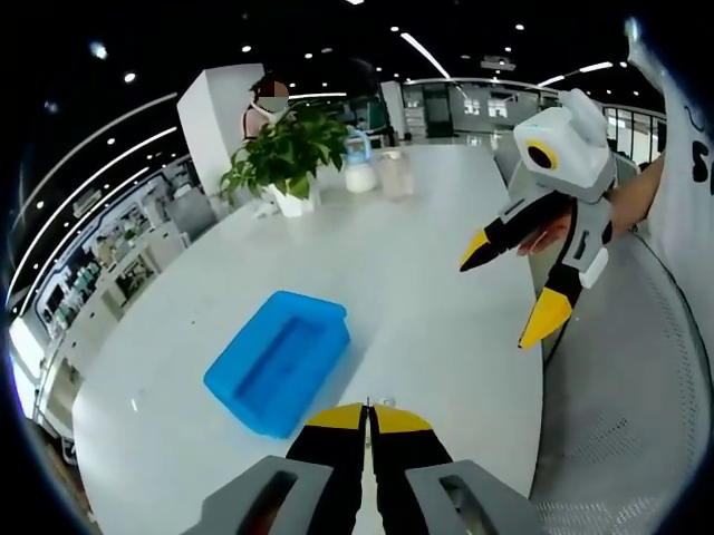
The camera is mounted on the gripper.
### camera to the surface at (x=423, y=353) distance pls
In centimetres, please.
26.4

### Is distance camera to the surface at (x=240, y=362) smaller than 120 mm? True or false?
false

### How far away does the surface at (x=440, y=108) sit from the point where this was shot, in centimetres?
427.2

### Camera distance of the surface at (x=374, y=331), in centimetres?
30.4

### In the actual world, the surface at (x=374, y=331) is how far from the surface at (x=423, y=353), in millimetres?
72

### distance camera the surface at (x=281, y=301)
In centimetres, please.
32.5

